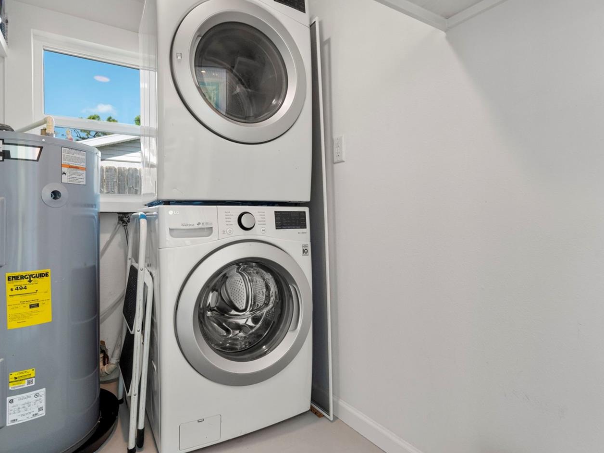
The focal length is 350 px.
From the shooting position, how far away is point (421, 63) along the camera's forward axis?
1.23m

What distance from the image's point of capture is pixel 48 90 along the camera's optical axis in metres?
1.99

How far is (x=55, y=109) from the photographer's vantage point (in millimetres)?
2006

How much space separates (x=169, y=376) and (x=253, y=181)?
81 centimetres

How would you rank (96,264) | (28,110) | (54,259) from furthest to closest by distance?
1. (28,110)
2. (96,264)
3. (54,259)

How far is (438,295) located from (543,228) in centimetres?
39

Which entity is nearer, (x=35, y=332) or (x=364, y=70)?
(x=35, y=332)

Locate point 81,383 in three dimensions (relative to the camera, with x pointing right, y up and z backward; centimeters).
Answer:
(-86, -61, -135)

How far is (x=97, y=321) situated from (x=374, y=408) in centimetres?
122

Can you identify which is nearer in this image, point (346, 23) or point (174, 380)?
point (174, 380)

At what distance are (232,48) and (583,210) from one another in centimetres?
135

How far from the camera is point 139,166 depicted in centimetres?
225

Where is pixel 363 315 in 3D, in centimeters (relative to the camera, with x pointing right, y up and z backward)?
(26, -38, -151)

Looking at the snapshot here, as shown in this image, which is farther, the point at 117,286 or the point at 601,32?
the point at 117,286

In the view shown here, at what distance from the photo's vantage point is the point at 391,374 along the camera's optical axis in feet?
4.57

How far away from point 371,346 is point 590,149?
1.00m

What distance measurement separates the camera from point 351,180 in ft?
5.10

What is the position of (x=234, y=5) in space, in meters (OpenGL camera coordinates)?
(-0.28, 0.89, -1.38)

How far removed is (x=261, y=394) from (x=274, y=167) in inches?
37.2

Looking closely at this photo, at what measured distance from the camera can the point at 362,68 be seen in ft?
4.86

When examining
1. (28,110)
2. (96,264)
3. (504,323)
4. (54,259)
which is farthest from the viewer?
(28,110)

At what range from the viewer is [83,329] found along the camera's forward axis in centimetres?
135

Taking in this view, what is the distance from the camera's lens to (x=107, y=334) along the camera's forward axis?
6.65 ft
